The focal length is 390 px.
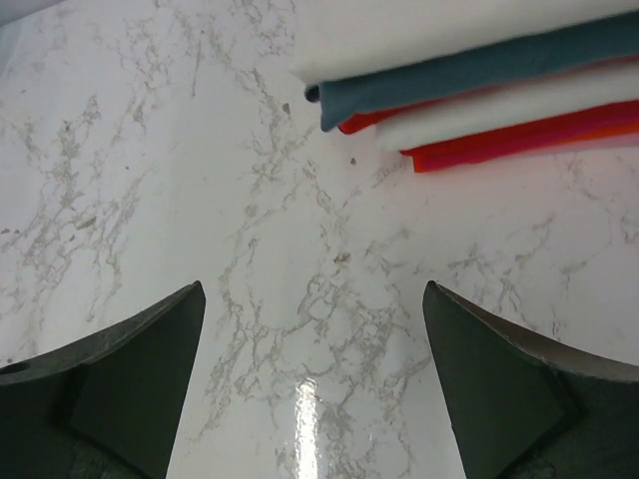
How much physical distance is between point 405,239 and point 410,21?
0.501 feet

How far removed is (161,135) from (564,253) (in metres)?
0.383

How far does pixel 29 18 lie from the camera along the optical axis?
0.616 m

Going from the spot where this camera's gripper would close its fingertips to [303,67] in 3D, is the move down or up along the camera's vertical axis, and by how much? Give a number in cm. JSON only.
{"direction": "up", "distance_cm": 10.3}

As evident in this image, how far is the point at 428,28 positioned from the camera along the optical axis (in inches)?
6.47

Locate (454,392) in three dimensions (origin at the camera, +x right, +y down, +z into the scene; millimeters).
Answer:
(42, 46, 118)

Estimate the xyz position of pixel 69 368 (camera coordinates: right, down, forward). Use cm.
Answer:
(-4.8, 2.5, 7.4)

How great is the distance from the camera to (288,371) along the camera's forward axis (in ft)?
0.914

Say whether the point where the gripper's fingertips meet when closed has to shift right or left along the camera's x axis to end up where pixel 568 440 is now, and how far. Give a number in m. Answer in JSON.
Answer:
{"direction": "right", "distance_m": 0.044}

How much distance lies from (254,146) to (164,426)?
0.290m

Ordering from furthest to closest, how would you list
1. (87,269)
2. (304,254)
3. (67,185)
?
1. (67,185)
2. (87,269)
3. (304,254)

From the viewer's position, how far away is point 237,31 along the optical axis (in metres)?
0.433

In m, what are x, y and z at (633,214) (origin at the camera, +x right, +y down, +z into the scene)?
(0.198, -0.017, 0.241)

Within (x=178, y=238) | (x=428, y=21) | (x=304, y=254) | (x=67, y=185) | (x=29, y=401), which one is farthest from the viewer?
(x=67, y=185)

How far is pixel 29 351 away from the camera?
1.206ft

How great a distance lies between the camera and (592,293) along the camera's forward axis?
0.234 metres

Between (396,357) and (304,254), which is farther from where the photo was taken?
(304,254)

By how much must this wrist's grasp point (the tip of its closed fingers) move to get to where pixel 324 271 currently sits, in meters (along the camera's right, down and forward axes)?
(0.007, 0.003, 0.147)

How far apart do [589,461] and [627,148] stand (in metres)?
0.269

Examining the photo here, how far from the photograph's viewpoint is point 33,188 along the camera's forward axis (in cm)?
45.6

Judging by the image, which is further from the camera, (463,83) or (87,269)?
(87,269)

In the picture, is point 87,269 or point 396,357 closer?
point 396,357

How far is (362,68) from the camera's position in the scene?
0.596 feet

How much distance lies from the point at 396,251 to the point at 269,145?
15.9 cm

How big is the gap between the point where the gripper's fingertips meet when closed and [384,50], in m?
0.112

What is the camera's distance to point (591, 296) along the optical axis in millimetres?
233

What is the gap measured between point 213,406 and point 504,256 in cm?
23.3
